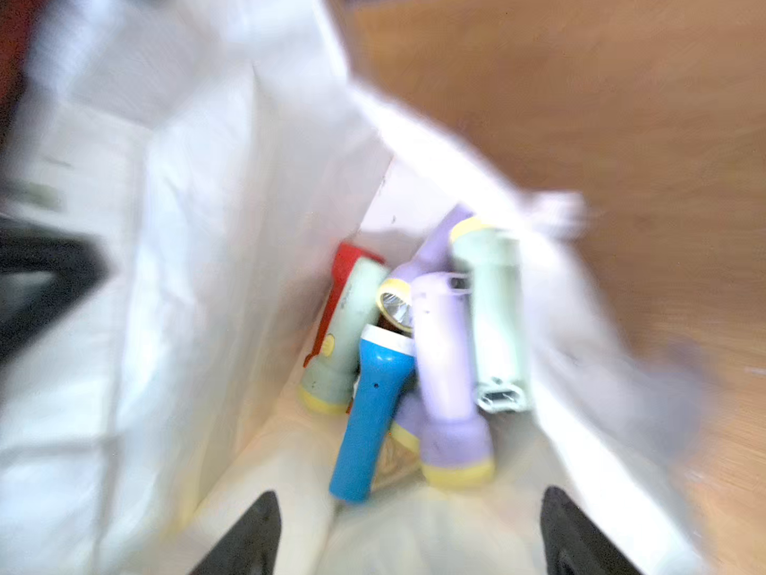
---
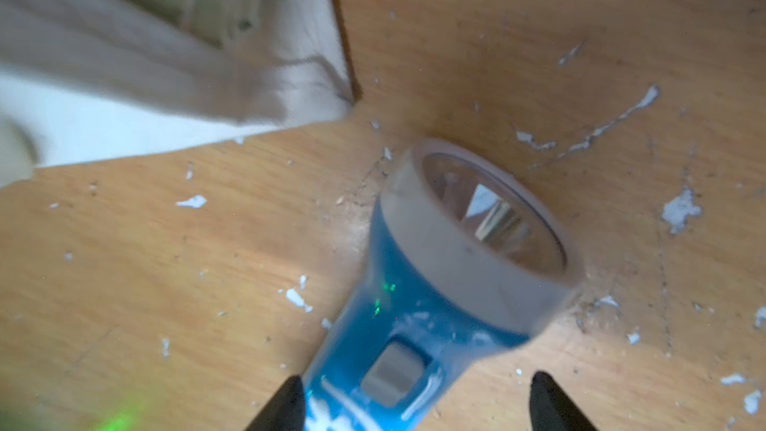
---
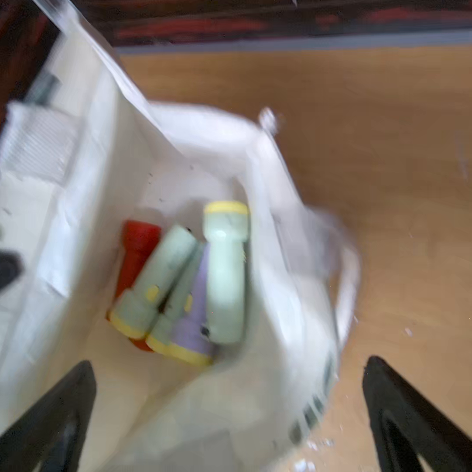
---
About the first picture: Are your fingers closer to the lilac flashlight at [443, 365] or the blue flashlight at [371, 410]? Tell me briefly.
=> The lilac flashlight is nearer.
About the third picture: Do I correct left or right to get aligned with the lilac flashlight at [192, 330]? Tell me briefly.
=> Left!
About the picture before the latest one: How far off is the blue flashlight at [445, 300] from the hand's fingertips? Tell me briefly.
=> Around 45 mm to the blue flashlight at [445, 300].
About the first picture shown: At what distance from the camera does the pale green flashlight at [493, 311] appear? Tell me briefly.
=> 223 mm or so.
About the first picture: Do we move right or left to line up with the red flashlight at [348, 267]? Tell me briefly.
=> For the red flashlight at [348, 267], it's left.
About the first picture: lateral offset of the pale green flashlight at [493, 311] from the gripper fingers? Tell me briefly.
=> 54 mm right, approximately.
